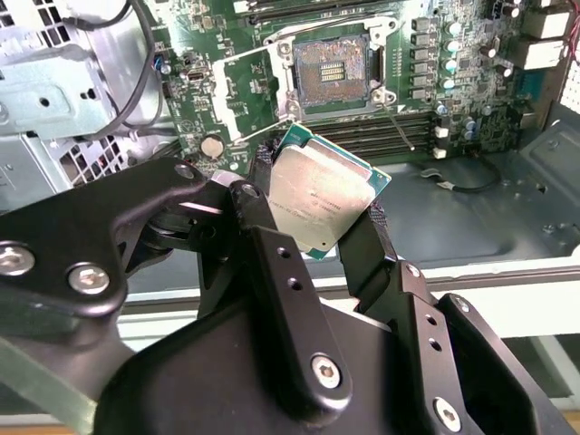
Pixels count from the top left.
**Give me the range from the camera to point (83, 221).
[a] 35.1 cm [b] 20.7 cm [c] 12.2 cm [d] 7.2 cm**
[d] 7.2 cm

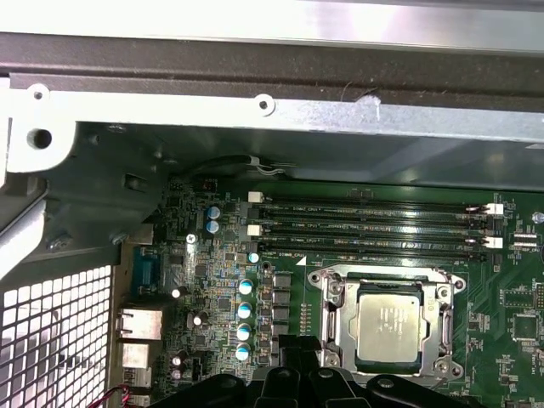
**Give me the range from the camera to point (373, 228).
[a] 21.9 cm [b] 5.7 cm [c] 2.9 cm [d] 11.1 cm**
[a] 21.9 cm

